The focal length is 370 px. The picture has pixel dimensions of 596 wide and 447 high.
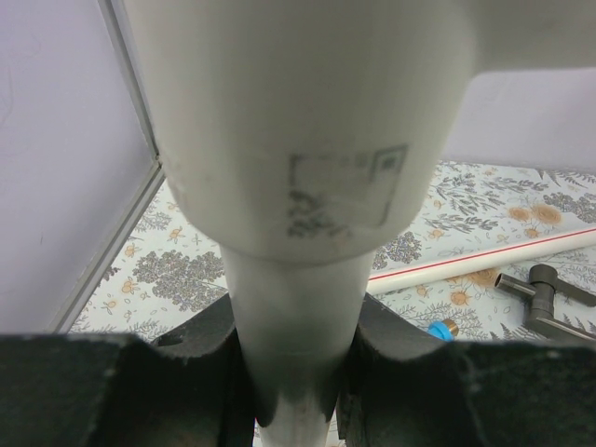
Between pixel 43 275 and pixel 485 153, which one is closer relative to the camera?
pixel 43 275

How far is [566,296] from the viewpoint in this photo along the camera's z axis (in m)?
0.443

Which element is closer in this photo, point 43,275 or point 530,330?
point 530,330

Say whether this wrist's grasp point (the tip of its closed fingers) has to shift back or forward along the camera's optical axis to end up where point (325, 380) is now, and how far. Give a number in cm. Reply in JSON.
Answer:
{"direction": "back", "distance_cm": 6.2}

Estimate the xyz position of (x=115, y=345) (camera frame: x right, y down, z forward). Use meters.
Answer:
(-0.017, 0.011, 0.033)

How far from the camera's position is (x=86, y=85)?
48.4 cm

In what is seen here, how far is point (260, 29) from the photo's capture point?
0.124ft

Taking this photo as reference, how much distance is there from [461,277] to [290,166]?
0.469 metres

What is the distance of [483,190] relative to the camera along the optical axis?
0.577 meters

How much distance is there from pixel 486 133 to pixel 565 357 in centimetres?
64.4

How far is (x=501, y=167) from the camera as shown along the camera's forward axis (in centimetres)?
61.8

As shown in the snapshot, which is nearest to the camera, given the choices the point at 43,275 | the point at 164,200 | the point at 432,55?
the point at 432,55

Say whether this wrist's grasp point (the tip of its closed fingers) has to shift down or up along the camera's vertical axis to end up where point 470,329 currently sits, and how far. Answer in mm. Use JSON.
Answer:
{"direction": "down", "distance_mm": 100}

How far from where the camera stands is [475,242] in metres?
0.502

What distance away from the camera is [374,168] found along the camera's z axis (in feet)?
0.160

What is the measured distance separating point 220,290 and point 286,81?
0.430 metres

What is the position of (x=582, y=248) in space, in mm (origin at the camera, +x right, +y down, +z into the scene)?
(386, 33, 500)

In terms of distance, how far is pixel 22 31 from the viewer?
38.3 centimetres

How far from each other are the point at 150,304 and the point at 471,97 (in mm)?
540

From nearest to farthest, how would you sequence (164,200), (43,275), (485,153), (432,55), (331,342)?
(432,55), (331,342), (43,275), (164,200), (485,153)

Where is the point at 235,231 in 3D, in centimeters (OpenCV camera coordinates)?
(-1.0, 0.1, 5.5)

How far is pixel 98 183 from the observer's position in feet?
1.732

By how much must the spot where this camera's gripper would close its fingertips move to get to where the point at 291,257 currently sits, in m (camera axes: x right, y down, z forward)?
(0.000, -0.015, -0.093)

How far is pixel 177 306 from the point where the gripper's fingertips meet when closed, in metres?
0.326

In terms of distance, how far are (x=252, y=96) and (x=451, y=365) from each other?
36mm

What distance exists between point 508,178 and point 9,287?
2.322ft

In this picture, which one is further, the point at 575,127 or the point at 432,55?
the point at 575,127
